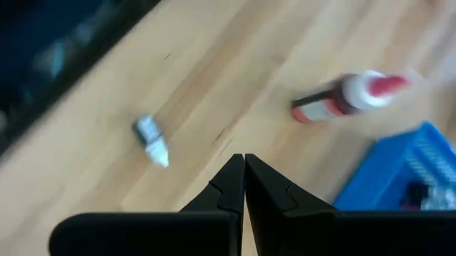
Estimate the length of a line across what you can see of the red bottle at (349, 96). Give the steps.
True size ~ 3.2 cm
Edges: (345, 75), (353, 114)
Size in the image = sqrt((353 - 345)**2 + (114 - 75)**2) = 40 px
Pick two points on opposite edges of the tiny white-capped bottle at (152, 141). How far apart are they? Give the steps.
True size ~ 1.8 cm
Edges: (144, 146), (162, 137)
Size in the image = sqrt((162 - 144)**2 + (146 - 137)**2) = 20 px
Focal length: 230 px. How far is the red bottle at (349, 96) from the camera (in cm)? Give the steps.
Distance = focal length * true size / size in the image = 230 * 3.2 / 40 = 18.4 cm
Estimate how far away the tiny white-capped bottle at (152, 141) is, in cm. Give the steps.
Distance = focal length * true size / size in the image = 230 * 1.8 / 20 = 20.7 cm
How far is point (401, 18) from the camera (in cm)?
31.1
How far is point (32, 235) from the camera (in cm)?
19.4
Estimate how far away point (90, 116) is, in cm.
21.2
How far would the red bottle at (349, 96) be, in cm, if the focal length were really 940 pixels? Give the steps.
Distance = focal length * true size / size in the image = 940 * 3.2 / 40 = 75.2 cm
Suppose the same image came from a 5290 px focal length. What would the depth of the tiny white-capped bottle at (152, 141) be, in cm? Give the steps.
Distance = focal length * true size / size in the image = 5290 * 1.8 / 20 = 476.1 cm
